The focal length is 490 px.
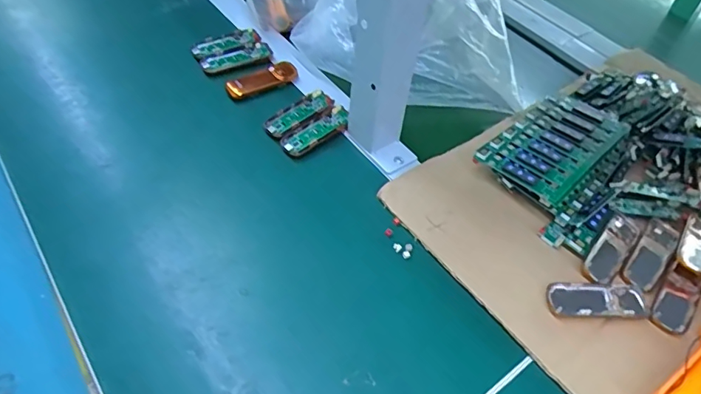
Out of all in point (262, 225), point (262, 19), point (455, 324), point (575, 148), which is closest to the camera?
point (455, 324)

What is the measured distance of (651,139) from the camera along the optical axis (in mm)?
513

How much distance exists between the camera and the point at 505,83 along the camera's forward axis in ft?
1.904

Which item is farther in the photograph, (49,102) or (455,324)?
(49,102)

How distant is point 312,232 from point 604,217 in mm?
267

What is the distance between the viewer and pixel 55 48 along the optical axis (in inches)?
21.24

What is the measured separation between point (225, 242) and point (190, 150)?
124 millimetres

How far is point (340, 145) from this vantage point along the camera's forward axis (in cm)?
50.1

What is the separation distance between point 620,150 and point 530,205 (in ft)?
0.418

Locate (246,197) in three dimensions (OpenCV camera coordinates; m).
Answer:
(-0.097, 0.001, 0.458)

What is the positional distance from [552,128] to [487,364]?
0.254 m

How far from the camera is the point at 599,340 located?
0.384 m

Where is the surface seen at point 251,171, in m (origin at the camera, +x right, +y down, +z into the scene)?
(-0.097, -0.025, 0.479)

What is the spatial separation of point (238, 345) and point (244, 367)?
1.7cm

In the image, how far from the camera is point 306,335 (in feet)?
1.246

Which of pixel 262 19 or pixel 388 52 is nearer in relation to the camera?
pixel 388 52

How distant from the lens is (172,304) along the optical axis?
0.384m

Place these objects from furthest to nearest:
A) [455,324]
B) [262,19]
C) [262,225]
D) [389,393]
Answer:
[262,19] > [262,225] > [455,324] > [389,393]

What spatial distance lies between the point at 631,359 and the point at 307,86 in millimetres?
409

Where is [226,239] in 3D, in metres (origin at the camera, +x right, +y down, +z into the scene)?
(-0.108, 0.037, 0.425)

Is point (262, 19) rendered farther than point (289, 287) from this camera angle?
Yes

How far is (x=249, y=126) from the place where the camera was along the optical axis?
513mm

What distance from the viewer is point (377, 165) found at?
0.489m
